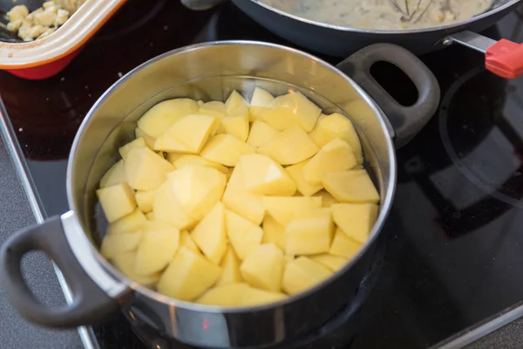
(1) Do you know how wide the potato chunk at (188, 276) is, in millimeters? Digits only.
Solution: 34
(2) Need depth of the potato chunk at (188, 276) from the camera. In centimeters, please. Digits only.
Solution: 51
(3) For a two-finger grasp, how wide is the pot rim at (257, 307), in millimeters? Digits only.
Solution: 207
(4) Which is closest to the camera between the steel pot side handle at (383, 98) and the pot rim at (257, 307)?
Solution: pot rim
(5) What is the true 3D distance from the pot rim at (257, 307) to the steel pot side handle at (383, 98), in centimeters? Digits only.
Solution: 19
